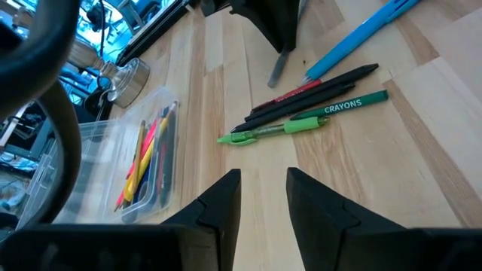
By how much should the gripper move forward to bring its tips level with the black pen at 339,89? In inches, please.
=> 5.2in
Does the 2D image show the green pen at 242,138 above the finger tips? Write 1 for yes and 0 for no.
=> 1
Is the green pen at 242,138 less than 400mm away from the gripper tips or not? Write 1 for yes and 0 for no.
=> 1
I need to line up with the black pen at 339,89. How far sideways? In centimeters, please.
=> 7.9cm to the right
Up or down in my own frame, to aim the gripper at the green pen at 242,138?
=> down
